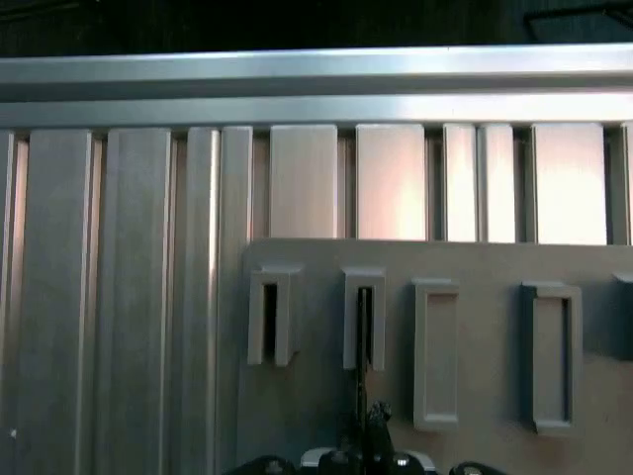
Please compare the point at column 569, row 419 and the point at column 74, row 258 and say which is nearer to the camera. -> the point at column 569, row 419
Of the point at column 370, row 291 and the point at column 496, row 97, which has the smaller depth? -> the point at column 370, row 291
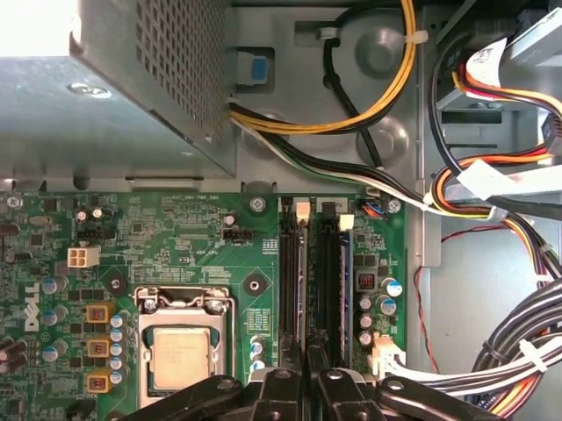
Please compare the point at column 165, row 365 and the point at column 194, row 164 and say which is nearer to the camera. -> the point at column 194, row 164
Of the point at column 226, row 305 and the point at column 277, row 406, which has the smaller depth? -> the point at column 277, row 406
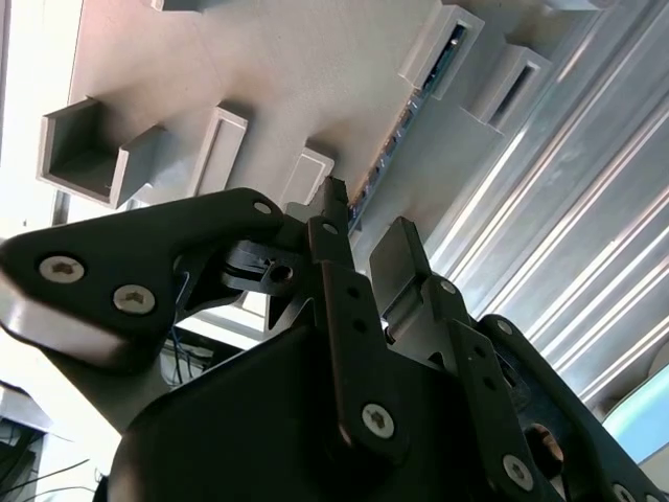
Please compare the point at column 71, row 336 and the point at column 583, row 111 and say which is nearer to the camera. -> the point at column 71, row 336
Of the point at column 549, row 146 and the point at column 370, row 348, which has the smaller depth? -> the point at column 370, row 348
